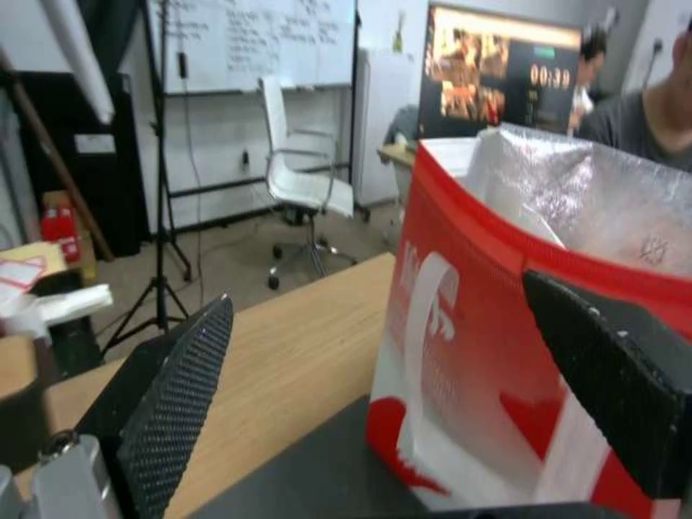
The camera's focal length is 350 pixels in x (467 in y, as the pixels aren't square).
- Roughly how far is pixel (437, 414) from pixel (501, 287) in the actual scene (centimeters)? Round it.
- About 11cm.
- From the camera's viewpoint, is pixel (130, 336) closer in than pixel (546, 385)? Yes or no?
- No.
- Pixel (238, 219) is how far from pixel (546, 385) (centimeters)? Round it.
- About 241cm.
- depth of pixel (336, 464)
(in centimeters) Round it.
- About 41cm.
- Does the camera see pixel (501, 287) from a shorter distance than pixel (238, 219)? Yes or no?
- Yes.
- what depth is pixel (356, 338) at
(in centimeters) Round it.
- About 56cm.
- What is the distance between the camera and pixel (437, 414) (centimeters)? Round it.
- About 31cm.
